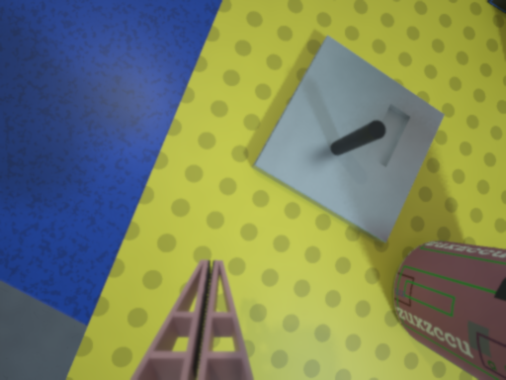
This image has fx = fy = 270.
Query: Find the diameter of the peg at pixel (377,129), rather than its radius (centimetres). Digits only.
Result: 1.0
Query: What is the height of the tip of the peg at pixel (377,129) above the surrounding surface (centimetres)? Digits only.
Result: 4.2
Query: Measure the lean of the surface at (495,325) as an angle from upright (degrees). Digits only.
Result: 0
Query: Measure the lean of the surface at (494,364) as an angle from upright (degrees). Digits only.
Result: 0
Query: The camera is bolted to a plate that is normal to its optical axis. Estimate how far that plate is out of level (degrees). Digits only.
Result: 10
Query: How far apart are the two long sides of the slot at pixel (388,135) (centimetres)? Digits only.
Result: 1.7
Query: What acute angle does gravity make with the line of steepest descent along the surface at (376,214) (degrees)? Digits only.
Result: 90
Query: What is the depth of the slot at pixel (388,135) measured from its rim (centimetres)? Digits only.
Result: 0.4
